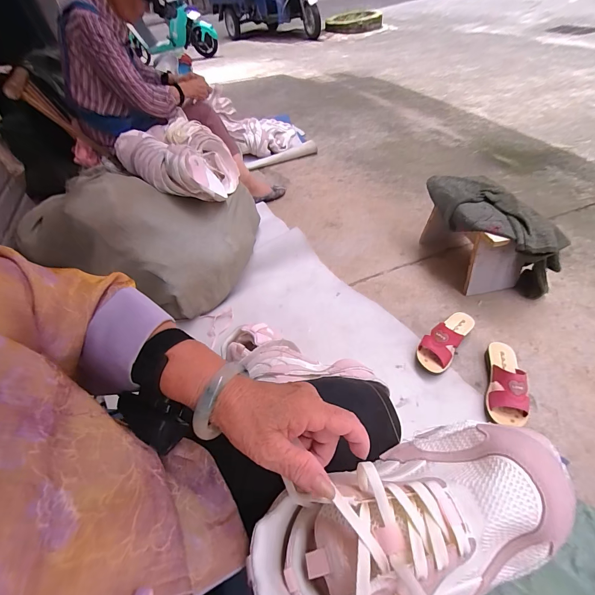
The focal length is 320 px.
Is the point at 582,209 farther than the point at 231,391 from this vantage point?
Yes

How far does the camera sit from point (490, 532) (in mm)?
222

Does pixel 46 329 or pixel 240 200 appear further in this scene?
pixel 240 200

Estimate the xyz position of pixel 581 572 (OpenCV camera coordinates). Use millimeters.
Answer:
(472, 456, 543)

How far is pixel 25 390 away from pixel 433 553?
10.86 inches

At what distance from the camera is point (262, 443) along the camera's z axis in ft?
0.758

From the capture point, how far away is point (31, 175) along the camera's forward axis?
1678 millimetres

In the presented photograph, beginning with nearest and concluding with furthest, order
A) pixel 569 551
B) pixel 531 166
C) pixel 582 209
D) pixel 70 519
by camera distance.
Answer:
pixel 70 519 < pixel 569 551 < pixel 582 209 < pixel 531 166

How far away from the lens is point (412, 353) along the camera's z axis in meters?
0.878

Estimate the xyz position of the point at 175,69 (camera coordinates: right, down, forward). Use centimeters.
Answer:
(-54.7, -102.8, 139.2)

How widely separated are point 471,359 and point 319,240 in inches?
26.73

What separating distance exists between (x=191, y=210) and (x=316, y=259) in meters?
0.462

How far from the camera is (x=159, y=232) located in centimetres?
92.7

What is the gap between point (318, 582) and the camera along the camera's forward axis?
10.01 inches

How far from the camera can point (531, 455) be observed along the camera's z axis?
0.240m

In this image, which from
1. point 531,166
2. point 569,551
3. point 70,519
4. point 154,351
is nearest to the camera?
point 70,519

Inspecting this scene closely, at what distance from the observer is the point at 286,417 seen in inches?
9.29

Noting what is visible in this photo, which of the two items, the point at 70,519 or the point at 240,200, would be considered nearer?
the point at 70,519

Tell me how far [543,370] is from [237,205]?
1027mm

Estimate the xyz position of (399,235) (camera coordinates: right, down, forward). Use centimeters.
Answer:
(40.0, -24.5, 124.1)

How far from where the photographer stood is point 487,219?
0.879 metres

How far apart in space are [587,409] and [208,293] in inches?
40.55

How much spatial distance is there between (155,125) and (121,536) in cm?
131.7
